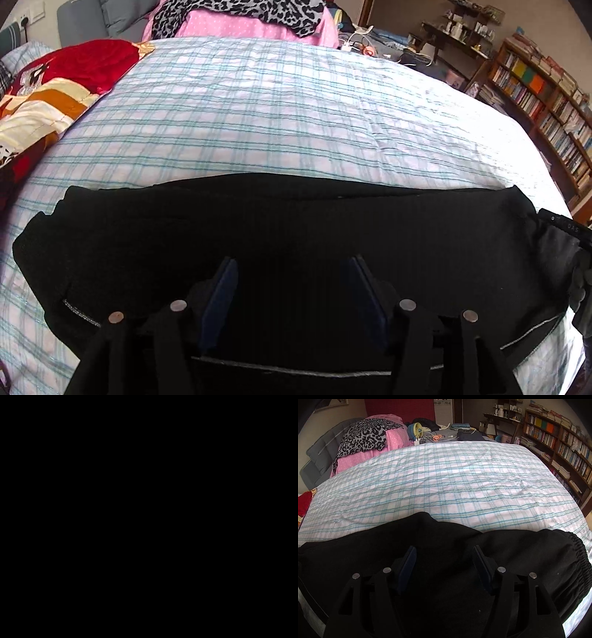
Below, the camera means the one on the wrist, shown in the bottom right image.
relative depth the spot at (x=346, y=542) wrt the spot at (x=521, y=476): -4.5 in.
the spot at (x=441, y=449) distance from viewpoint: 14.2 in.
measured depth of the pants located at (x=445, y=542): 6.2 in.
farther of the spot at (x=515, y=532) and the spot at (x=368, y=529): The spot at (x=368, y=529).
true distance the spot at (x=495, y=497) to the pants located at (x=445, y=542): 6.2 in.
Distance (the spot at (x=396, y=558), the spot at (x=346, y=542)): 5.1 in.
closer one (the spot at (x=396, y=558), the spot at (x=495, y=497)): The spot at (x=396, y=558).
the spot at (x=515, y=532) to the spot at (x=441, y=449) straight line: 14.5 in.
